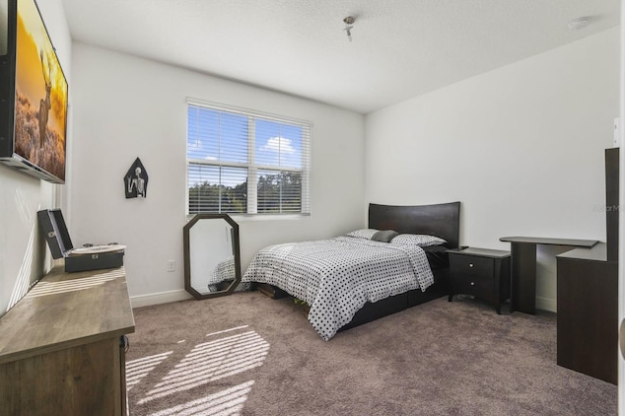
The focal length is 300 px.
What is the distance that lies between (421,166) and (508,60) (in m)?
1.49

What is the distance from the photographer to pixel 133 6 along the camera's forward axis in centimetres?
232

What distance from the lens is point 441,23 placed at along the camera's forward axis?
8.32 feet

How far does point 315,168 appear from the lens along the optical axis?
4.42m

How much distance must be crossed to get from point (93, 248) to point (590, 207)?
4.08m

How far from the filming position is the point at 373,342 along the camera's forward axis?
229 cm

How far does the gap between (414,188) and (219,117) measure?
9.09 feet

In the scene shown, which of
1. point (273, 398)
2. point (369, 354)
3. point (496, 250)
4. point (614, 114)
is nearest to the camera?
point (273, 398)

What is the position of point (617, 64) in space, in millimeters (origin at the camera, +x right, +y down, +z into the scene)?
(2682, -1261, 2612)

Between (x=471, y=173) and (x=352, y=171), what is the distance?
1.79 meters

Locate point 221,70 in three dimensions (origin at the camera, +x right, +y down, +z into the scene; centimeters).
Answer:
(-104, -157, 340)

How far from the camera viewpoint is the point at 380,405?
62.1 inches

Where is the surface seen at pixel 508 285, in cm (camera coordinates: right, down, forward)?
(197, 78, 299)

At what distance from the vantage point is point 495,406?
1565 millimetres

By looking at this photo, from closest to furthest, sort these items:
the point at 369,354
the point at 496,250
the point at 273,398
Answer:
the point at 273,398, the point at 369,354, the point at 496,250

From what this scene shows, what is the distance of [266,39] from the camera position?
9.11 feet

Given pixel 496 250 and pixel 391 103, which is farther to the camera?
pixel 391 103

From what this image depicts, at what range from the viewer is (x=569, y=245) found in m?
2.49

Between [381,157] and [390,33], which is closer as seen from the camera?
[390,33]

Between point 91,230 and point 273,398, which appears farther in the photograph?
point 91,230

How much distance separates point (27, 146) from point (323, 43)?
8.08ft

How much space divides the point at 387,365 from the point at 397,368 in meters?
0.07

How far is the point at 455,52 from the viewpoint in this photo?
3.00 m
